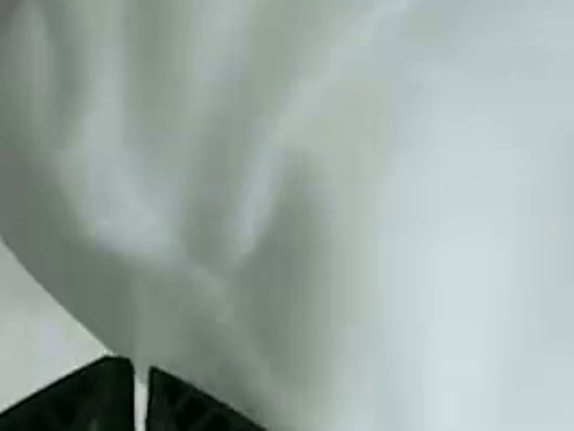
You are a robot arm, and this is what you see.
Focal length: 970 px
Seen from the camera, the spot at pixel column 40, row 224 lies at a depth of 0.13 meters.
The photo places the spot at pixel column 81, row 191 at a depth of 0.12 meters.
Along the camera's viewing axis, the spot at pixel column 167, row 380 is 0.13 meters out.
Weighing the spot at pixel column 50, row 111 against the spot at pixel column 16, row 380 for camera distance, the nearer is the spot at pixel column 50, row 111.
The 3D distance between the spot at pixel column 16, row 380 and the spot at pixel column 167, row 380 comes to 0.03 meters.
